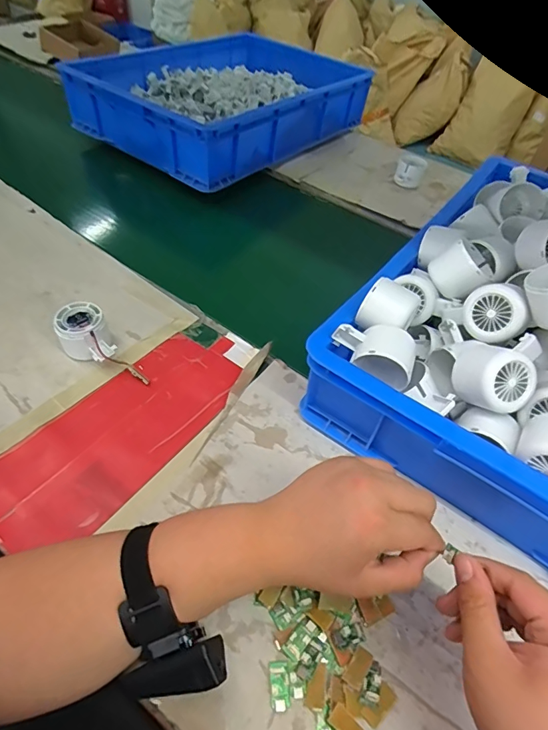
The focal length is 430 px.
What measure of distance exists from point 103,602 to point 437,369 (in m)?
0.38

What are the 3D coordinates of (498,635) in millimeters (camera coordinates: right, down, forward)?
(139, 167, 266)

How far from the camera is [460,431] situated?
0.39 m

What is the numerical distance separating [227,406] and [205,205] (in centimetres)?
61.8

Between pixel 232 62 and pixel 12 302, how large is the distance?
3.169 feet

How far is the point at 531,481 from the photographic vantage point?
0.35m

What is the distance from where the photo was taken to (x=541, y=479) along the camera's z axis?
35.4 centimetres

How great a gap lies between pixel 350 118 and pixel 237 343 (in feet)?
2.55

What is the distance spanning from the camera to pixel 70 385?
524 mm

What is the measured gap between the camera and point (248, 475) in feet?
1.52

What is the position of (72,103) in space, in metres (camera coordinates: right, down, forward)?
(-0.393, -0.511, 0.841)

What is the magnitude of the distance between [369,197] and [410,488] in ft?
2.33

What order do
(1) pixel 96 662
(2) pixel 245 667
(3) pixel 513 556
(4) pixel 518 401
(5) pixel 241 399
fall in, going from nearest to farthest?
(1) pixel 96 662, (2) pixel 245 667, (4) pixel 518 401, (3) pixel 513 556, (5) pixel 241 399

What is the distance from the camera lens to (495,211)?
57.4 cm

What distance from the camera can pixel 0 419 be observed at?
1.561ft

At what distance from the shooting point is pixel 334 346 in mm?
449

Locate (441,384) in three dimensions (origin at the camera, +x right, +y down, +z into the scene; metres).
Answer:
(0.179, 0.021, 0.462)

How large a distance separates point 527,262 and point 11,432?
57.8 centimetres

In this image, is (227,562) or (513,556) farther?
(513,556)

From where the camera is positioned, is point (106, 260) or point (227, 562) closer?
point (227, 562)

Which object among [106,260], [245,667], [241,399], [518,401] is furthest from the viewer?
[106,260]

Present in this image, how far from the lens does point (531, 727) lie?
0.24 meters
